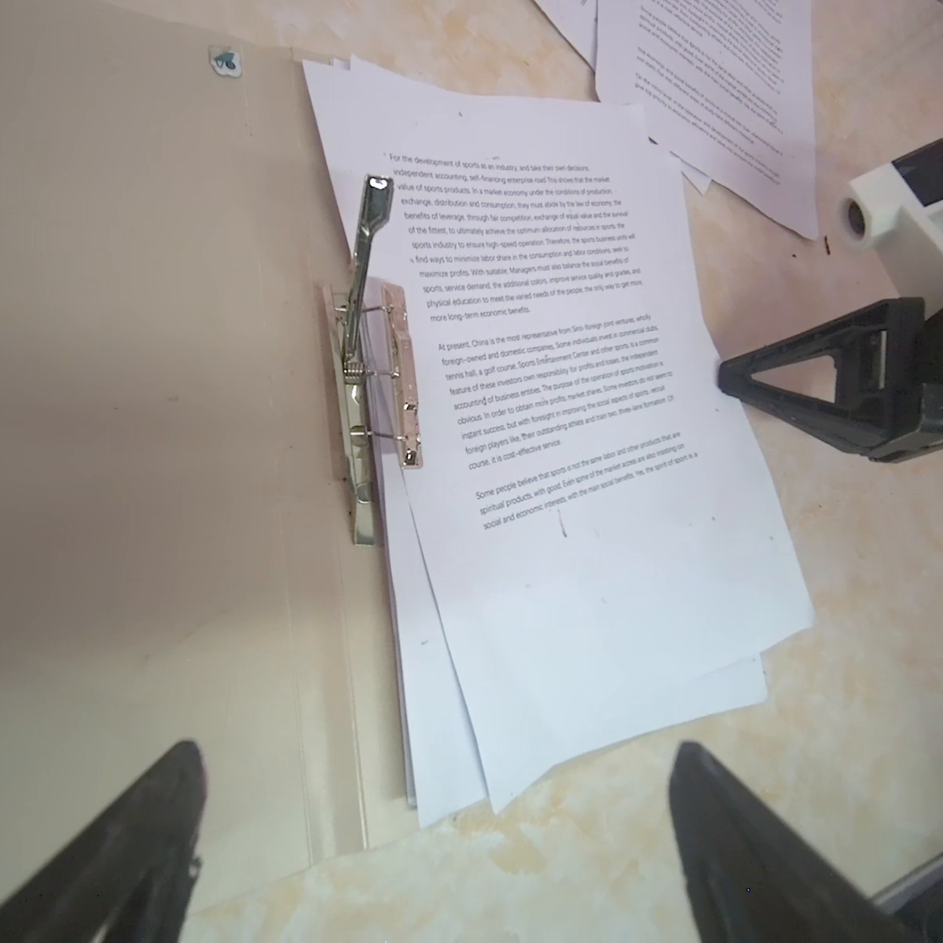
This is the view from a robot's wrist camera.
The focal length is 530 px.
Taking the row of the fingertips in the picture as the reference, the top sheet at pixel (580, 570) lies above it.
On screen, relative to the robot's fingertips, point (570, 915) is lower.
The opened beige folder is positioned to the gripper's left.
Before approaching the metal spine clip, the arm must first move 21mm to the left and 22mm up.
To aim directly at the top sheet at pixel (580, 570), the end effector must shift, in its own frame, down.
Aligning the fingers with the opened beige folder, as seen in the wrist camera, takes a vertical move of 26mm up.
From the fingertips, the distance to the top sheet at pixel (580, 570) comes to 178mm.
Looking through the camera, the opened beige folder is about 175mm away.
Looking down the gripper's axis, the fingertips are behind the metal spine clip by 139mm.
